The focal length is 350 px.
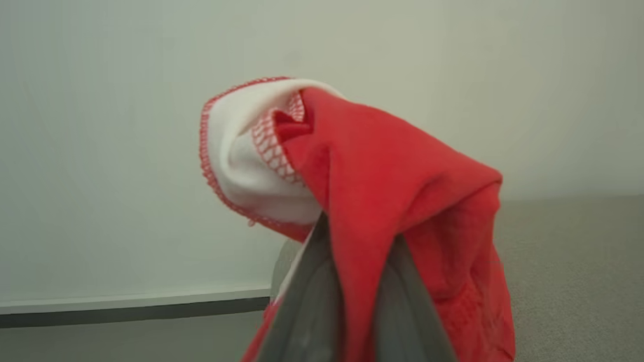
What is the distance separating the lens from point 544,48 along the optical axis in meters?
0.604

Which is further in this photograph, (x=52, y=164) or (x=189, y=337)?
(x=189, y=337)

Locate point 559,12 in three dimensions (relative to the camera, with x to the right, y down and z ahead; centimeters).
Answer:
(44.9, -32.3, 57.7)

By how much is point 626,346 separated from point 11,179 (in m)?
0.966

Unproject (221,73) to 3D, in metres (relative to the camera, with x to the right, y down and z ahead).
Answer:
(-0.174, -0.189, 0.622)

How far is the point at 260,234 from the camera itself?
2.457 feet

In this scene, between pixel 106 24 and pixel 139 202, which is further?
pixel 139 202

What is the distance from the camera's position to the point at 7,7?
1.857ft

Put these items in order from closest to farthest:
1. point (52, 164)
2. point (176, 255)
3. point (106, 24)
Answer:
1. point (106, 24)
2. point (52, 164)
3. point (176, 255)

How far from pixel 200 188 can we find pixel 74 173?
0.221m

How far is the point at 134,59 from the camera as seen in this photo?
606mm

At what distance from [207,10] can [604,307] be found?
2.309 ft

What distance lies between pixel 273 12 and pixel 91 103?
1.159ft

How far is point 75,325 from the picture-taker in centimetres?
78.7

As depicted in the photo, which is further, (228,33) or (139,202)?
(139,202)

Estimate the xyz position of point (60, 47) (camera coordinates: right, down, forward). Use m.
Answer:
(-0.424, -0.218, 0.594)

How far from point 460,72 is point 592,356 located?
0.515m

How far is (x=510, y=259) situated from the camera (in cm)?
41.8

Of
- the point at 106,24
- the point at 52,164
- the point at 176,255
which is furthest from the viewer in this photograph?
the point at 176,255

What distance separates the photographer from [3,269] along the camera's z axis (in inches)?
29.35

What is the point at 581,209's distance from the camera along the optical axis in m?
0.548

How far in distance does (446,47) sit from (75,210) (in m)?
0.776

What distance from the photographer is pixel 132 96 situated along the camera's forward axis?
630mm
